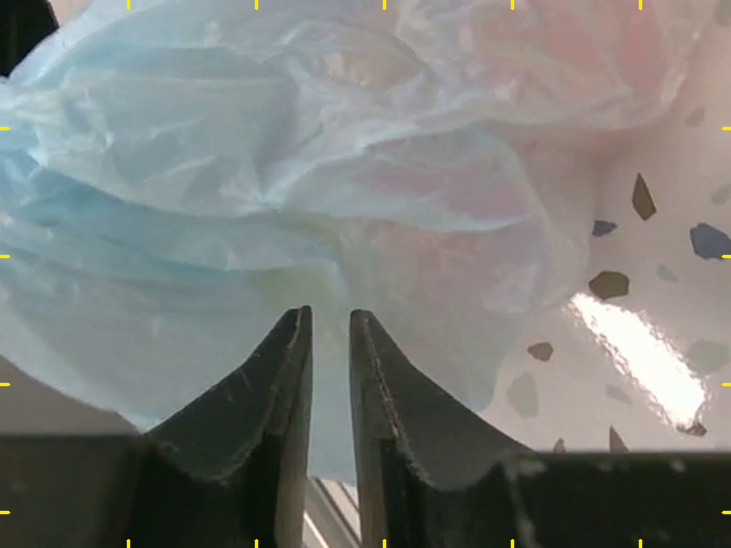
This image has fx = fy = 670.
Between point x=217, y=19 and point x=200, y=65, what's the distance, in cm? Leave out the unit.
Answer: 0.9
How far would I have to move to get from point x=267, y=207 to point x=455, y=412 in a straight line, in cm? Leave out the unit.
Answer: 5.6
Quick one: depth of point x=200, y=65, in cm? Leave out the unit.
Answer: 11.7
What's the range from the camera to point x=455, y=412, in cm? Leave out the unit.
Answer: 8.9
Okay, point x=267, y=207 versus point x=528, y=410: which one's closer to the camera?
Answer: point x=267, y=207
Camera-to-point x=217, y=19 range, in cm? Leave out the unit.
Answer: 11.6
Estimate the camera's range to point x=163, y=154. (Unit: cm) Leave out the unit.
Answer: 11.7
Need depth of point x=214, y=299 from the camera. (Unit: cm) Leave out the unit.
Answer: 13.6
